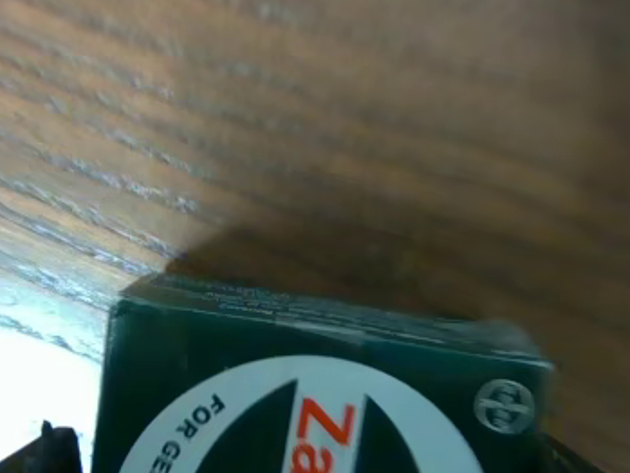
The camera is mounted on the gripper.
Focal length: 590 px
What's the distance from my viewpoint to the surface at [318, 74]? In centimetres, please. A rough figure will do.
10 cm
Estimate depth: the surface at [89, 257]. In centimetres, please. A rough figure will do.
10 cm
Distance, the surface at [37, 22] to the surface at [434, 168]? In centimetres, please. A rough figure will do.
7 cm
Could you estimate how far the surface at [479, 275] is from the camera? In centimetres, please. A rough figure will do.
11 cm
